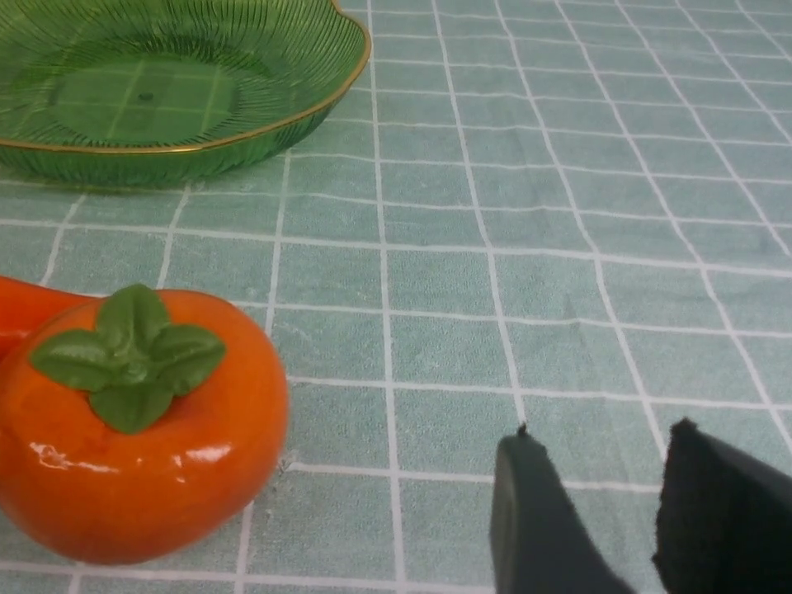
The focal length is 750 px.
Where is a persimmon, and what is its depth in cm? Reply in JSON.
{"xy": [132, 436], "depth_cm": 19.4}
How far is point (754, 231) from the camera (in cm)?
36.6
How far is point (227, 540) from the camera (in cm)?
23.6
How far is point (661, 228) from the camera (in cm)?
36.5
